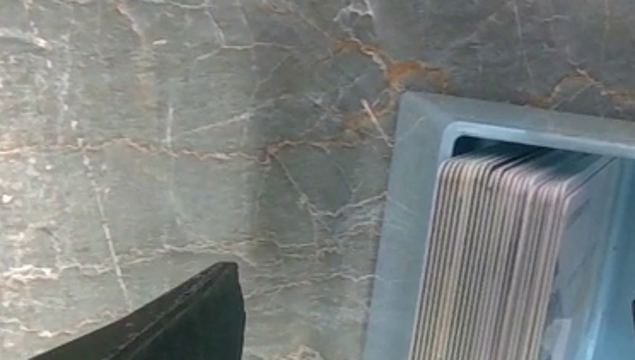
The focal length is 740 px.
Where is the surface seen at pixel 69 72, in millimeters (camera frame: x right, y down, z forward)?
(-58, -26, 191)

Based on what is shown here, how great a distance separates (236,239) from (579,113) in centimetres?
10.1

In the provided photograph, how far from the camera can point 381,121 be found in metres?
0.198

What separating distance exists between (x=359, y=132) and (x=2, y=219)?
9.1cm

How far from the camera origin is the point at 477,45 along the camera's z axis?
0.195 metres

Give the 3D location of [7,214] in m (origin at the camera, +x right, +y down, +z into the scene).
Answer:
(-0.075, 0.009, 0.197)

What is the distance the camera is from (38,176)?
0.642 feet

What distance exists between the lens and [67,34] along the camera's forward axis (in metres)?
0.189

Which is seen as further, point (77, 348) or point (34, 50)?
point (34, 50)

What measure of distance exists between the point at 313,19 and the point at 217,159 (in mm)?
43

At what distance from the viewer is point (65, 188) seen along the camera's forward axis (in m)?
0.197

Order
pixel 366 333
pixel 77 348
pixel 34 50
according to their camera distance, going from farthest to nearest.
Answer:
pixel 366 333, pixel 34 50, pixel 77 348

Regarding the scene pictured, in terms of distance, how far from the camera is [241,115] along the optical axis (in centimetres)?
19.5

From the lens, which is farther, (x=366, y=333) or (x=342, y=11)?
(x=366, y=333)

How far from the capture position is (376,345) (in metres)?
0.213

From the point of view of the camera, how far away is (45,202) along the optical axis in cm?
19.7

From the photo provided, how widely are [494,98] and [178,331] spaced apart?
116 mm

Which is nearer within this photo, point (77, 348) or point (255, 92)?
point (77, 348)

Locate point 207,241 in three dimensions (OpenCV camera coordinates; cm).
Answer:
(-2.8, 1.6, 20.2)

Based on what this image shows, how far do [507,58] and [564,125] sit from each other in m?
0.024

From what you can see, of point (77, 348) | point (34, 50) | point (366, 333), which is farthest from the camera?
point (366, 333)

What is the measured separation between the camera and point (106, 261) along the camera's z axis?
0.661ft

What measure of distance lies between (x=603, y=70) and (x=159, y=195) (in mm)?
125
